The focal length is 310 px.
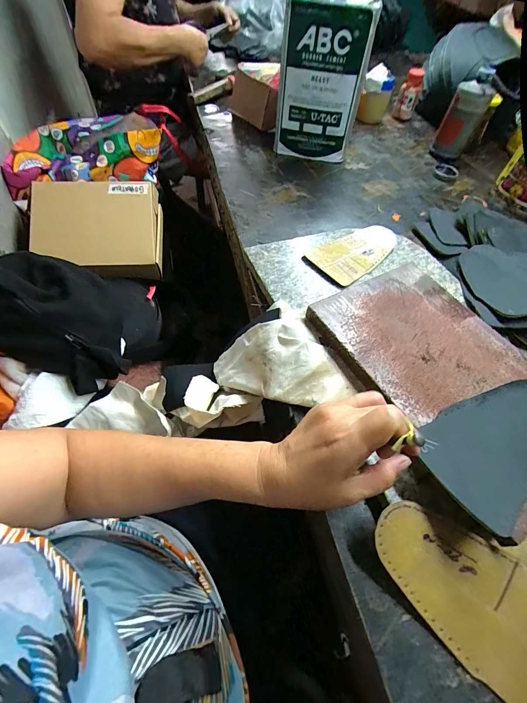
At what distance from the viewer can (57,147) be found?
81.3 cm

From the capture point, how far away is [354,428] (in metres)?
0.22

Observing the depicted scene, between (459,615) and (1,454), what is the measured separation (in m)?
0.36

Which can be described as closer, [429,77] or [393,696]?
[393,696]

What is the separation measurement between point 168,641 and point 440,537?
9.56 inches

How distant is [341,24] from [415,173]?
29.8 cm

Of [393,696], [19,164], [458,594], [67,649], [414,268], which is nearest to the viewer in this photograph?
[67,649]

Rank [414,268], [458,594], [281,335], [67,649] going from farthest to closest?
[414,268], [281,335], [458,594], [67,649]

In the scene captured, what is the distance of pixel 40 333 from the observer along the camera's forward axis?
1.497 feet

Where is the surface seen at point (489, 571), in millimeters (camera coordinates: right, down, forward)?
(181, 176, 246)

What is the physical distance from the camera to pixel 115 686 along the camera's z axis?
0.19 meters

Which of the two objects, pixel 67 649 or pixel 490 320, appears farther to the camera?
pixel 490 320

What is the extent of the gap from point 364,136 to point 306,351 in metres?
0.70

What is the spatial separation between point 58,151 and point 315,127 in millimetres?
684

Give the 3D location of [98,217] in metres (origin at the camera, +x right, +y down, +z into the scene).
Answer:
(-0.415, -0.336, 0.771)

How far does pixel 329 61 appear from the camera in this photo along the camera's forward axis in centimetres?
54.5

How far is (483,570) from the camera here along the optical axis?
0.25m

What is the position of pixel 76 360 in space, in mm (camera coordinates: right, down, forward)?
(-300, 14, 492)

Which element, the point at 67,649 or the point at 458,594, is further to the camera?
the point at 458,594

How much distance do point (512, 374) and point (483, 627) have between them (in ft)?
0.76

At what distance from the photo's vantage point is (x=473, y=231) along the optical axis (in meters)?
0.51

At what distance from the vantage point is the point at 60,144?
2.647 ft

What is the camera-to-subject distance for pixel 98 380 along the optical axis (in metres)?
0.53
